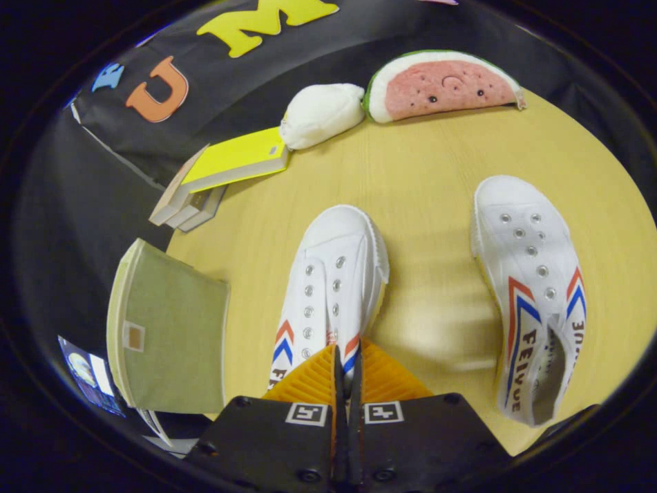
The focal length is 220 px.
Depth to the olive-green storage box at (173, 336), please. The depth is 221 mm.
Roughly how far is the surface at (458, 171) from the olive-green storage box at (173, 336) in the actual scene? Best guess: 441 mm.
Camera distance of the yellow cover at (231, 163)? Looks like 430 mm.
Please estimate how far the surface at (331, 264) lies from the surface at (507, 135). 319 mm or so.
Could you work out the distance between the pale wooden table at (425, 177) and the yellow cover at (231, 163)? ~400 mm
